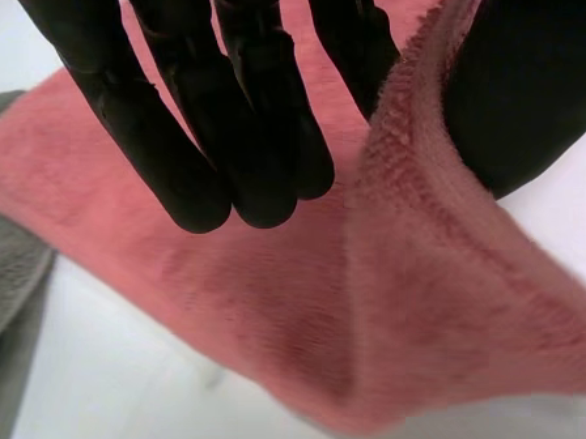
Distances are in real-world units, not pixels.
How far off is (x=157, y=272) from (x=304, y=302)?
0.256 feet

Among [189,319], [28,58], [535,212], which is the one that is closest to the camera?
[535,212]

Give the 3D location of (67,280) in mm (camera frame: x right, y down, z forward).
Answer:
(-120, 33, 279)

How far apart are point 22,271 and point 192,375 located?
11.8 centimetres

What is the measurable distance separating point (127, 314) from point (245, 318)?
0.074m

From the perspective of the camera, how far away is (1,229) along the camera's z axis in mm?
316

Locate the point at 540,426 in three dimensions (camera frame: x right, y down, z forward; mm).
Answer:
(85, 71, 168)

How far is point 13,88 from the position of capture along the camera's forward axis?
1.374ft

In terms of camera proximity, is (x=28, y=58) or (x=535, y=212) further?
(x=28, y=58)

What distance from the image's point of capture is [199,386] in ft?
0.735

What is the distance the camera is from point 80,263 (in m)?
0.280

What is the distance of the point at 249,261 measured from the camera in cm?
22.5

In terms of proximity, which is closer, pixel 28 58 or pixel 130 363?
pixel 130 363

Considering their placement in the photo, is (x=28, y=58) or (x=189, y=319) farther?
(x=28, y=58)

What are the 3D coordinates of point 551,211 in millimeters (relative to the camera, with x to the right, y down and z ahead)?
(96, -3, 185)

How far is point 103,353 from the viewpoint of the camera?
0.251 m

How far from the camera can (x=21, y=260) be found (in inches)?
11.12

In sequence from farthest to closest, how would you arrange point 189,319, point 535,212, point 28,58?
point 28,58
point 189,319
point 535,212

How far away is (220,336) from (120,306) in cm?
6.7

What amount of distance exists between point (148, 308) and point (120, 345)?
23mm

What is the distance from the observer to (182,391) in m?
0.226

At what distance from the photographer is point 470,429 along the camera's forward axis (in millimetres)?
176

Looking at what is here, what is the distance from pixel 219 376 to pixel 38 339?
11.3cm
